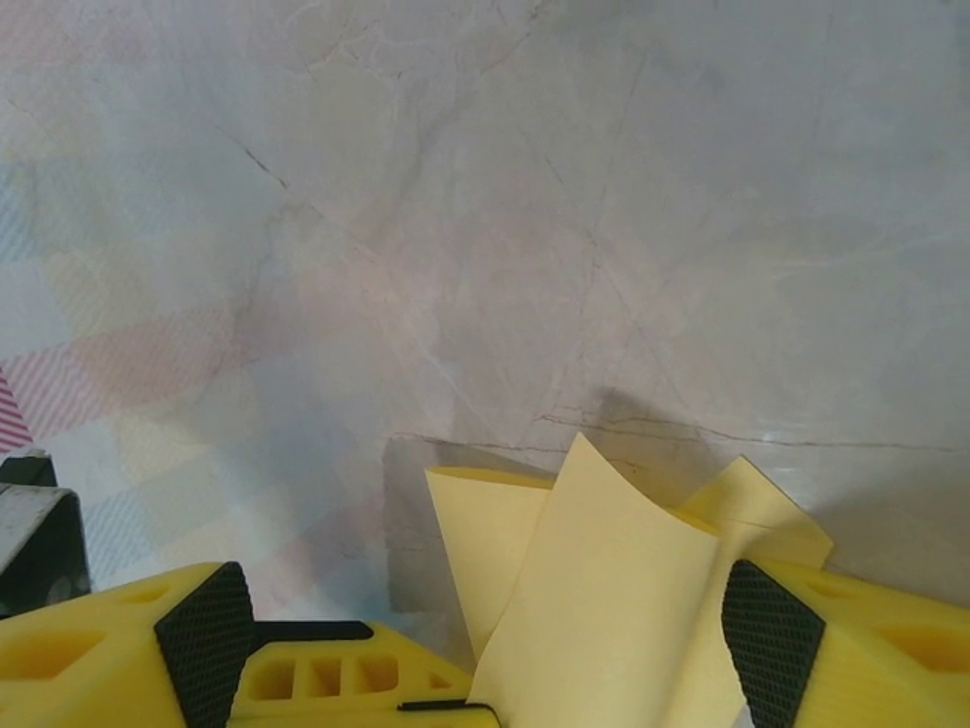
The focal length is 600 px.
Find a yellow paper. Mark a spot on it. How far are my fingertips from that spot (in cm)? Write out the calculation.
Where the fingertips would meet: pixel (487, 591), depth: about 9.3 cm
Yellow paper: pixel (591, 637), depth: about 10.7 cm
Ahead = object depth - fingertip depth = 10.7 - 9.3 = 1.4 cm
Right of the fingertips: about 1.9 cm
Down from the fingertips: about 1.4 cm
Total distance = sqrt(ahead^2 + right^2 + down^2) = sqrt(1.4^2 + 1.9^2 + 1.4^2) = 2.7 cm
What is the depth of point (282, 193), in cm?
14.0
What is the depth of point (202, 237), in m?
0.175
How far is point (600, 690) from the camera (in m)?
0.109
